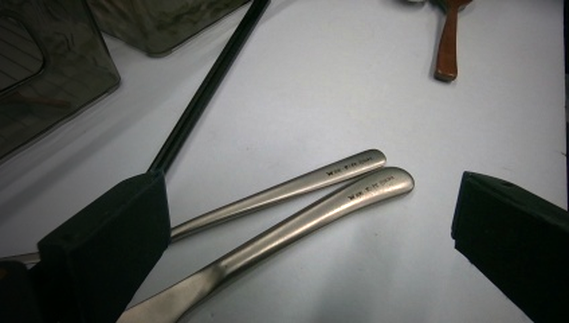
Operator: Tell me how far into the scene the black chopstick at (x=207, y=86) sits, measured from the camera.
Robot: Measured from the camera, the black chopstick at (x=207, y=86) is 19.1 cm away.
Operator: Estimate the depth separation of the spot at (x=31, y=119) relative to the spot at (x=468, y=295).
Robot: The difference in camera distance, the spot at (x=31, y=119) minus the spot at (x=468, y=295), is 2.6 cm.
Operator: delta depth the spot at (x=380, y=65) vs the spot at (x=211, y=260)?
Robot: The spot at (x=380, y=65) is farther from the camera than the spot at (x=211, y=260) by 9.6 cm.
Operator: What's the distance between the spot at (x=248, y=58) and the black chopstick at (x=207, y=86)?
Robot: As the crow flies, the spot at (x=248, y=58) to the black chopstick at (x=207, y=86) is 4.5 cm.
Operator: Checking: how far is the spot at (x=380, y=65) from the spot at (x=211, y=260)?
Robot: The distance of the spot at (x=380, y=65) from the spot at (x=211, y=260) is about 18.5 cm.
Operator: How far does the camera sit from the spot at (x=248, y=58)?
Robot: The distance between the lens and the spot at (x=248, y=58) is 21.7 cm.
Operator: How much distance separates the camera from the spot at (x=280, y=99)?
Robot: The estimated depth of the spot at (x=280, y=99) from the camera is 19.3 cm.
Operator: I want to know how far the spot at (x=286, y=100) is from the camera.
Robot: Relative to the camera, the spot at (x=286, y=100) sits at a depth of 19.3 cm.
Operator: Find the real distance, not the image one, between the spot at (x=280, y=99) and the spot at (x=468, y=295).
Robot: The spot at (x=280, y=99) and the spot at (x=468, y=295) are 14.6 cm apart.
